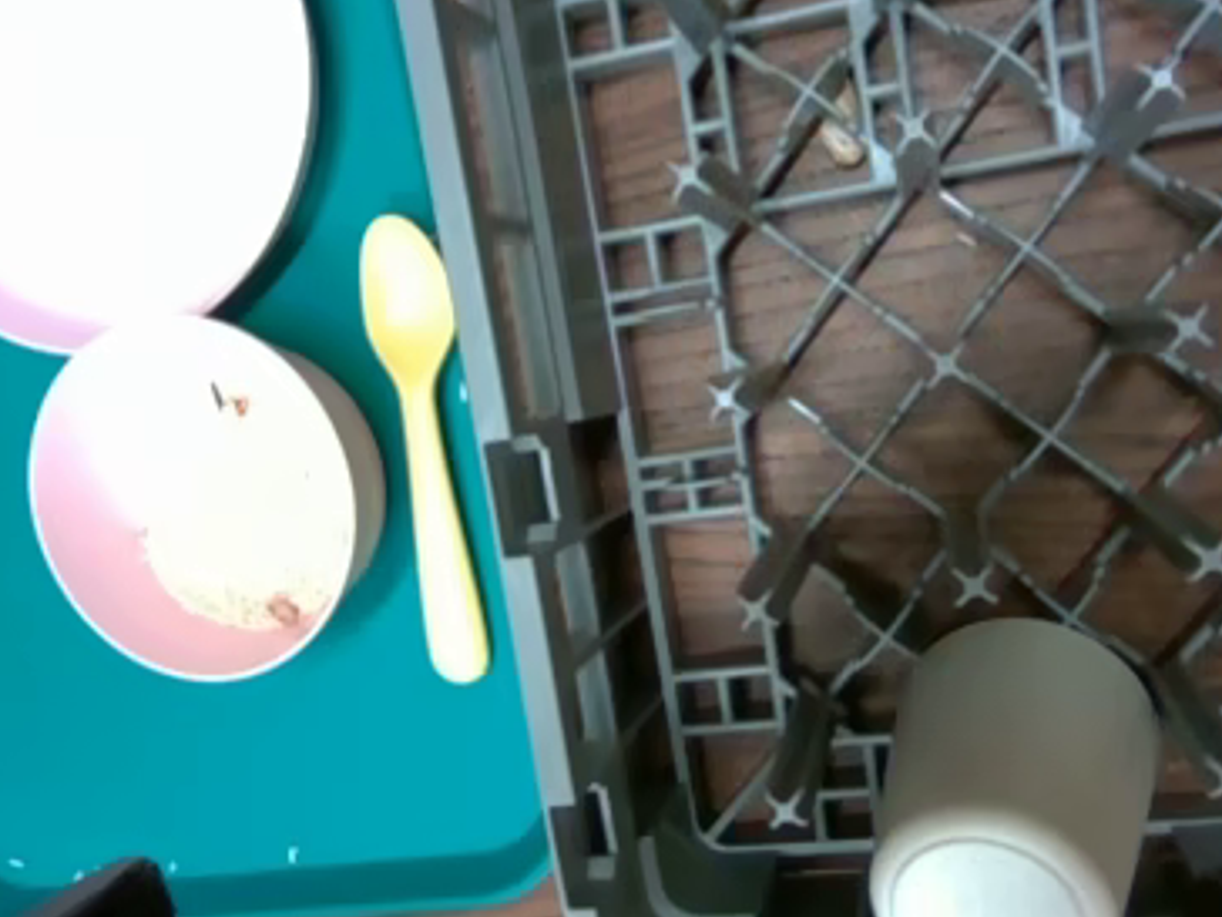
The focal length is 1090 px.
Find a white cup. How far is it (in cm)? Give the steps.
Pixel: (1028, 723)
Opposite edges: (887, 787), (1140, 837)
Apparent size = √((1140 - 887)² + (837 - 787)²) = 258 px
Real size ≈ 6.0 cm
Distance from the camera = focal length × real size / apparent size = 1090 × 6.0 / 258 = 25.3 cm
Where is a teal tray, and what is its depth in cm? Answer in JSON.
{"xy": [320, 791], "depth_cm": 41.6}
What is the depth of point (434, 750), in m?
0.401
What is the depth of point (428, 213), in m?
0.365
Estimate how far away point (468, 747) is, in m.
0.398
